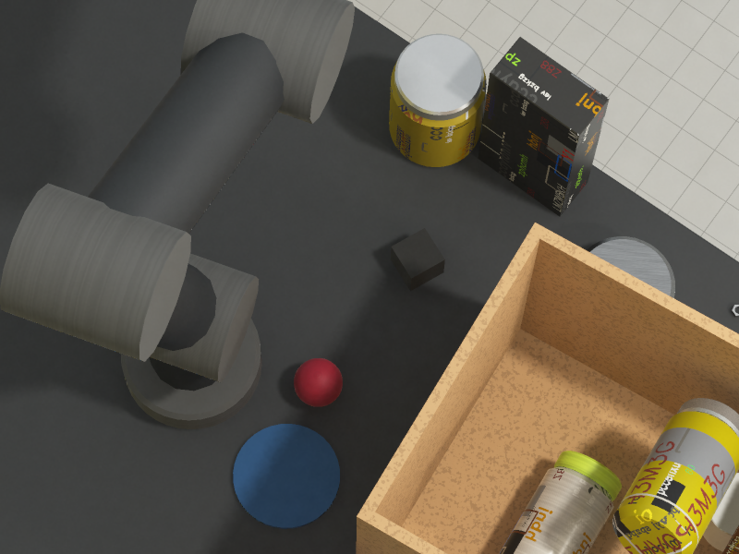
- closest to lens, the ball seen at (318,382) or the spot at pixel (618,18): The ball seen at (318,382)
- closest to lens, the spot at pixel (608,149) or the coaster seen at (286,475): The coaster seen at (286,475)
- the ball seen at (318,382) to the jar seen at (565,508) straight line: 0.22 m
